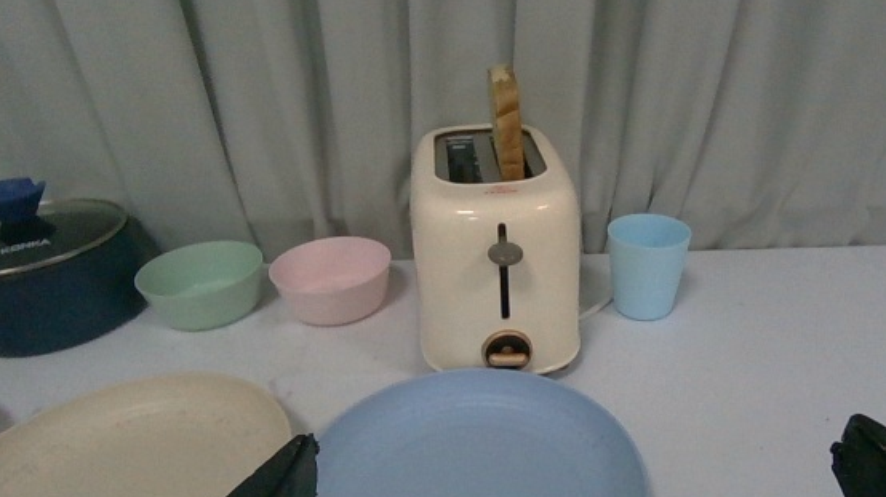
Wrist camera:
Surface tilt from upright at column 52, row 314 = 5 degrees
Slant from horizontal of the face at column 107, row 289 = 88 degrees
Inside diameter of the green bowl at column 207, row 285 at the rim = 10.9cm
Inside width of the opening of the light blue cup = 7.3cm
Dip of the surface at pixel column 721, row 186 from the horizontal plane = 81 degrees
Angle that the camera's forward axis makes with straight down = 64 degrees
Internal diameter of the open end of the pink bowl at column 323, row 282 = 11.1cm
